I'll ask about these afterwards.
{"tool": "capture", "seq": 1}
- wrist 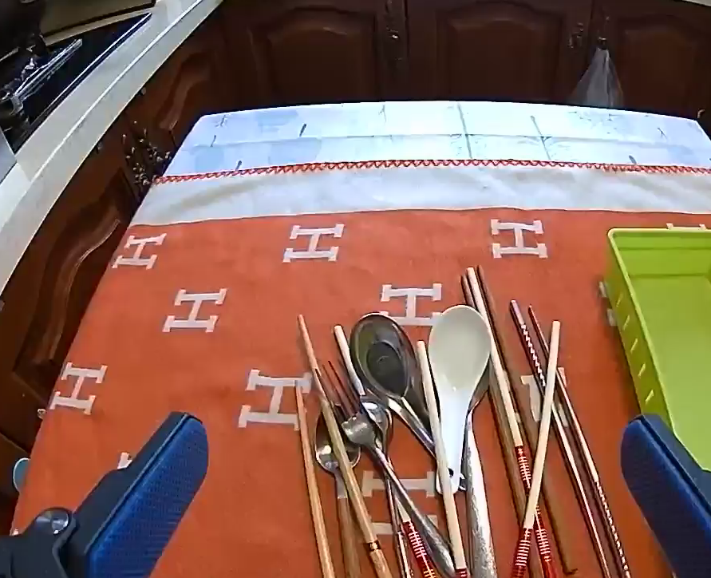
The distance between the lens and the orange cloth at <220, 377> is 339 millimeters.
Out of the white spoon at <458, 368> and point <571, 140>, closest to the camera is the white spoon at <458, 368>.
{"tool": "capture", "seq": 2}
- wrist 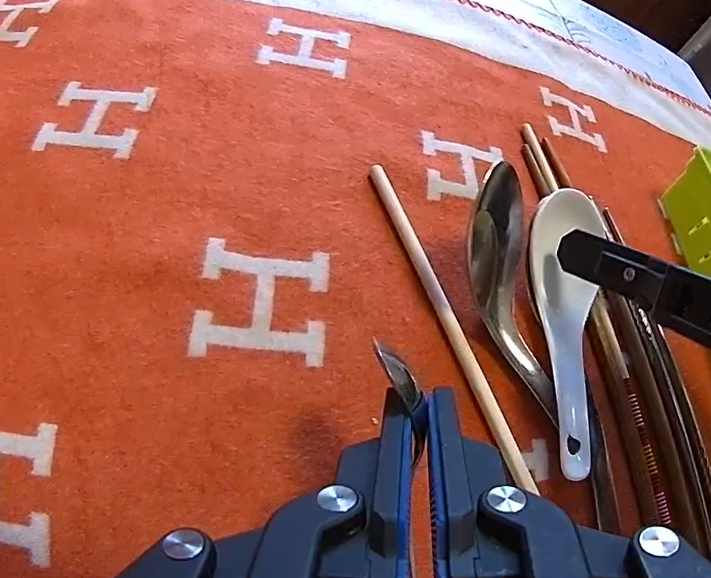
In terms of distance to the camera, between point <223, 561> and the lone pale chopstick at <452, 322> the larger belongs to the lone pale chopstick at <452, 322>.
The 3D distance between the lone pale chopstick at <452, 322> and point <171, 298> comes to 104 millimeters.
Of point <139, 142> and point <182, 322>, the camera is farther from point <139, 142>.
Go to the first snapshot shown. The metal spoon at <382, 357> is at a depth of 311 millimeters.
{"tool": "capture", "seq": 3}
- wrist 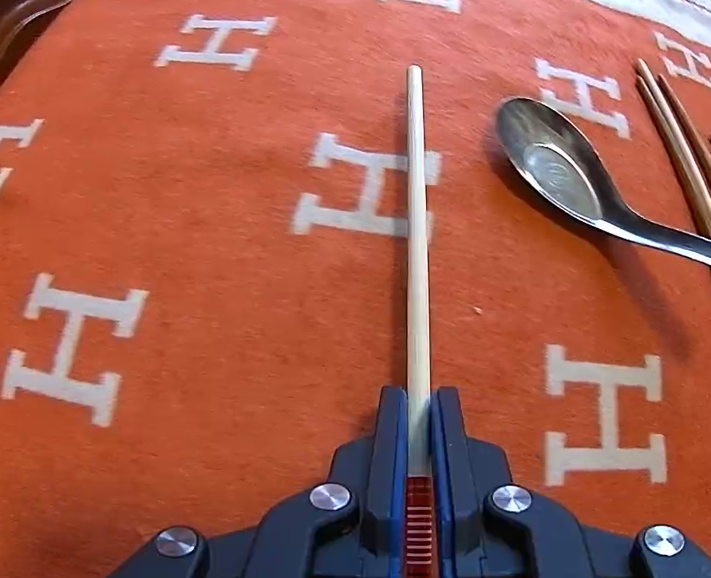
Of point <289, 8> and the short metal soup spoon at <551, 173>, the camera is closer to the short metal soup spoon at <551, 173>.
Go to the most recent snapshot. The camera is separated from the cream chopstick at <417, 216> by 160 millimeters.
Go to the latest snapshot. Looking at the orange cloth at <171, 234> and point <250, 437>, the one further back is the orange cloth at <171, 234>.
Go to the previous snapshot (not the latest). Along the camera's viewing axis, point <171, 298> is 164 millimeters out.
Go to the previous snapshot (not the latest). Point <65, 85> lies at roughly 189 millimeters from the camera.
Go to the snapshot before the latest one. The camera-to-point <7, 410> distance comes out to 129 millimeters.
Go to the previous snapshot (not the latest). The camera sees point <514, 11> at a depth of 349 millimeters.
